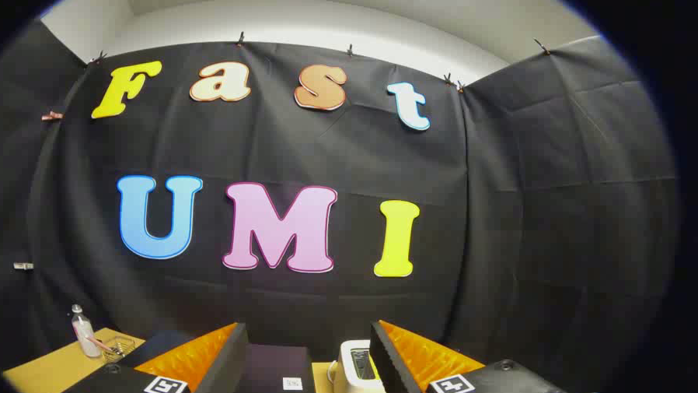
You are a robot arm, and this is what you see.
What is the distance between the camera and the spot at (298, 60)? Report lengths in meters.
0.905 m.
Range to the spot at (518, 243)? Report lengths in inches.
Approximately 31.8 in.
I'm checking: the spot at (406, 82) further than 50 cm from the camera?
yes
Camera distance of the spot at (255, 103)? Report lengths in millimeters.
The spot at (255, 103) sits about 812 mm away.
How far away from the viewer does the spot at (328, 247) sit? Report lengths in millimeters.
Around 795 mm.
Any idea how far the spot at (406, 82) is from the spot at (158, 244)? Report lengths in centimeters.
approx 125.2 cm
